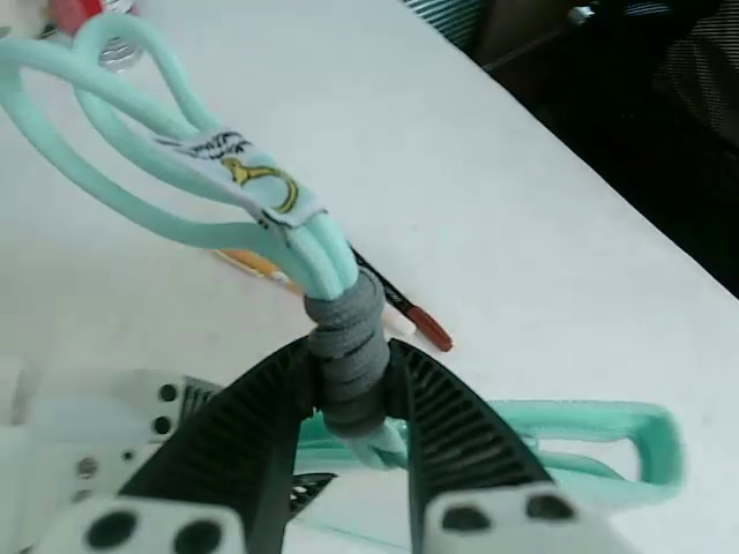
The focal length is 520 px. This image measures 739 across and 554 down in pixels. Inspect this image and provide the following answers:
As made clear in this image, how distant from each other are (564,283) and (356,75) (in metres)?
0.274

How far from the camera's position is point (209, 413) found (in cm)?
10.3

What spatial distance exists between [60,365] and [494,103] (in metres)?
0.432

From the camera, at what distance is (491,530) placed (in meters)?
0.074

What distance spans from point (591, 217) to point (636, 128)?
258 millimetres

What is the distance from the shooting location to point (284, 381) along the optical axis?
11.5 cm

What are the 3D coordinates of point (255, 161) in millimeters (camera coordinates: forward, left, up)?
(115, 28, 26)

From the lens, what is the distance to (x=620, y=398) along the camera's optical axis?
39.7cm

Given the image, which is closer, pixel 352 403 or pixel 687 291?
pixel 352 403

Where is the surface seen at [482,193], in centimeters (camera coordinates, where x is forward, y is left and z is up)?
(46.2, -8.9, 7.5)

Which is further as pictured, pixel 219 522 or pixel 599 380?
pixel 599 380

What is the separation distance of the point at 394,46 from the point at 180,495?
52.3cm

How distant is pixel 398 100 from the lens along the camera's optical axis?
49.6 centimetres

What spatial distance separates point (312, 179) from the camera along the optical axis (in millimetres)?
434

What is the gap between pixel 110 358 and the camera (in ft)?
1.102

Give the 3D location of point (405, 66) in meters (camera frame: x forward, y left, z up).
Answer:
(0.519, -0.023, 0.210)

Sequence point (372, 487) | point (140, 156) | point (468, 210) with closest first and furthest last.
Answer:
point (140, 156) < point (372, 487) < point (468, 210)

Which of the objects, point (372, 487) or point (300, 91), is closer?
point (372, 487)

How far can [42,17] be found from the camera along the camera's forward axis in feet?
1.284

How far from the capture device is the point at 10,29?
382 millimetres

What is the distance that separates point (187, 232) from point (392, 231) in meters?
0.302

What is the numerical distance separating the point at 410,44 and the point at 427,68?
36mm

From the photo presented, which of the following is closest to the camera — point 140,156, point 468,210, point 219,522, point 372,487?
point 219,522
